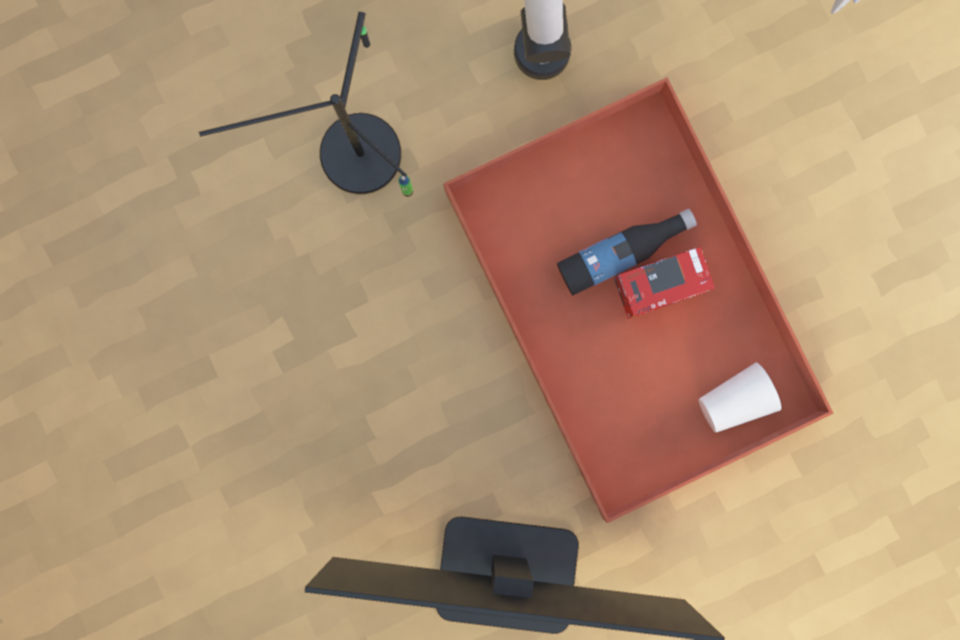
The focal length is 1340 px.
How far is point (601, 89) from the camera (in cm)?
223.2
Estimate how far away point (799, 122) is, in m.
2.229
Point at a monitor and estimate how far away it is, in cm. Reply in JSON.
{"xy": [510, 585], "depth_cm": 190.4}
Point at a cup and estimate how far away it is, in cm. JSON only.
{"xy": [740, 399], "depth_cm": 212.0}
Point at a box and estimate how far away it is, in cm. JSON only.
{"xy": [664, 282], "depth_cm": 212.8}
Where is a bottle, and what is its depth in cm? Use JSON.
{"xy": [620, 252], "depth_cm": 214.8}
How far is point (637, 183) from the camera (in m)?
2.219
